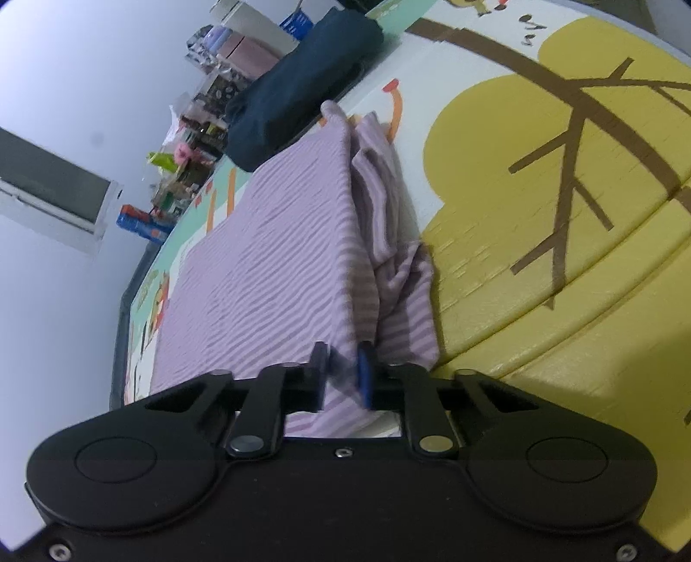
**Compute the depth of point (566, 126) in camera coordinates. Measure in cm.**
15.2 cm

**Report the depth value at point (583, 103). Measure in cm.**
14.6 cm

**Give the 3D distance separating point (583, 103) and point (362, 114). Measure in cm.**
22.6 cm

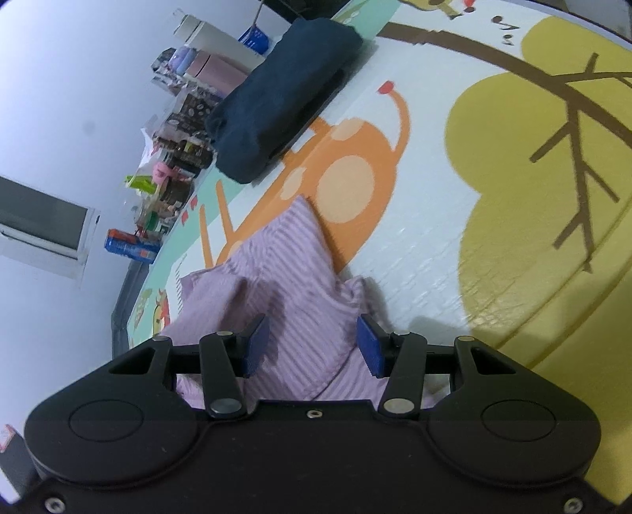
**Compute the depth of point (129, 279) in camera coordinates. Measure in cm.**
162.0 cm

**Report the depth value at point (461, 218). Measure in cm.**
19.5 cm

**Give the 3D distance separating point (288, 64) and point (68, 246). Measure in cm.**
189.5 cm

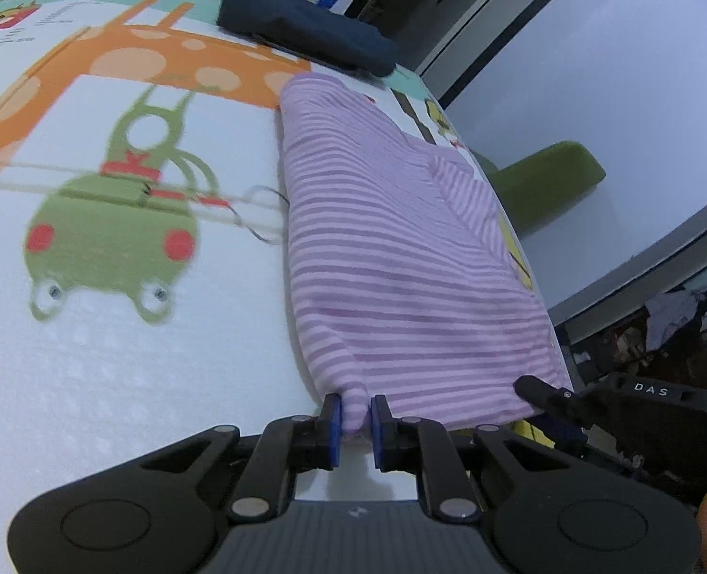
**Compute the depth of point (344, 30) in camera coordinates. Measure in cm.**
46.0 cm

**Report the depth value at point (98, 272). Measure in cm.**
14.5 cm

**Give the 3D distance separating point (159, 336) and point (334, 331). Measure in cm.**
8.4 cm

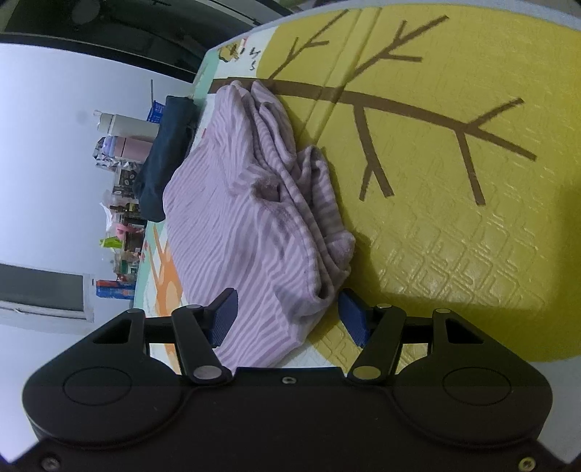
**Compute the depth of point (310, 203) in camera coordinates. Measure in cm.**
18.9 cm

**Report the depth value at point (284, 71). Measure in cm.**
26.4 cm

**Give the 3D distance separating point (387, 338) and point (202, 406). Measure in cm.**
5.5 cm

